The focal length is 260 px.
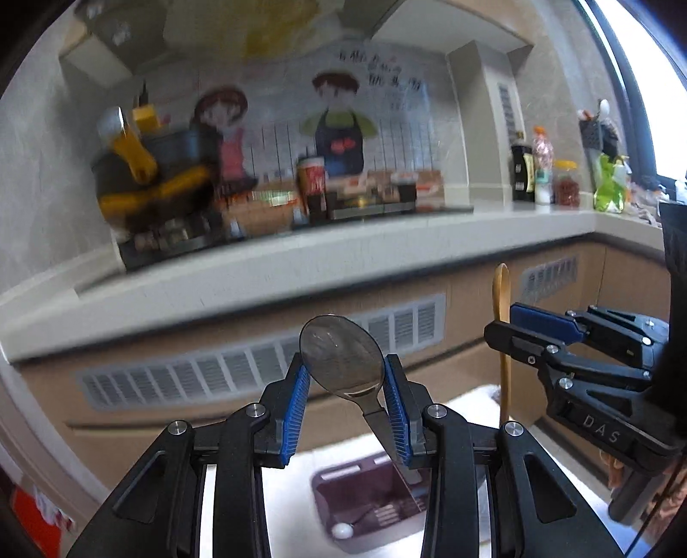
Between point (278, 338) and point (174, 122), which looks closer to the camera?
point (278, 338)

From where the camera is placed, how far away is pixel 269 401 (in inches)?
3.35

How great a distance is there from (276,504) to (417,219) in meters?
0.433

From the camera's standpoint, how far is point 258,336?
297mm

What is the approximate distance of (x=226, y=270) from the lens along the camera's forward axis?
24.1 cm

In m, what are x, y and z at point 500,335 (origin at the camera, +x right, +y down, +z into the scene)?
(0.092, 0.026, 0.134)

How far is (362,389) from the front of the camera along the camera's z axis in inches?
4.67

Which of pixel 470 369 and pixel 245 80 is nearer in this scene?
pixel 470 369

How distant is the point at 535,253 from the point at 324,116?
0.733 metres

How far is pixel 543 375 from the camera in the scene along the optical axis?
9.7cm

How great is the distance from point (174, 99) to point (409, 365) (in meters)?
0.996

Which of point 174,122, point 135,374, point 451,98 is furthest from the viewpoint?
point 451,98

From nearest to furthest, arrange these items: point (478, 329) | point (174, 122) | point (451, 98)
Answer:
point (478, 329) → point (174, 122) → point (451, 98)

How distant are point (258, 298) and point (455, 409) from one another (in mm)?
390

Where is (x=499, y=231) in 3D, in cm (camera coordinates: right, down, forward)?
(22.4, -8.4, 32.8)

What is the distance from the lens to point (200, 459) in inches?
2.37

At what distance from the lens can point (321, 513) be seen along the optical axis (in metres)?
0.190

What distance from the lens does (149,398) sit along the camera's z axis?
27.3cm

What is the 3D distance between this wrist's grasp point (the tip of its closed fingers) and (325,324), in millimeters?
20

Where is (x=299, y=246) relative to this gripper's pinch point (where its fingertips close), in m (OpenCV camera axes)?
(-0.044, -0.078, 0.126)

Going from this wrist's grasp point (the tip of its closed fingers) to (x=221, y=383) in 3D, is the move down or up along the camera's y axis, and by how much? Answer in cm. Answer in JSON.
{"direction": "down", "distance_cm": 8.6}

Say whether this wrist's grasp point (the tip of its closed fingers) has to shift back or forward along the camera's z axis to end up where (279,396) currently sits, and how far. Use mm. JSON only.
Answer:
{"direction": "back", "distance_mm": 42}

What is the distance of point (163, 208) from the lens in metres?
0.371

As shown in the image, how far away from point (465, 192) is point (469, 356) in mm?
801

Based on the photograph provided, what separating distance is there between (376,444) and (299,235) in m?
0.344

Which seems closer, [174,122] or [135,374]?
[135,374]

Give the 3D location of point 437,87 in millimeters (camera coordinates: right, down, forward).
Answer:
(375, -816, 783)
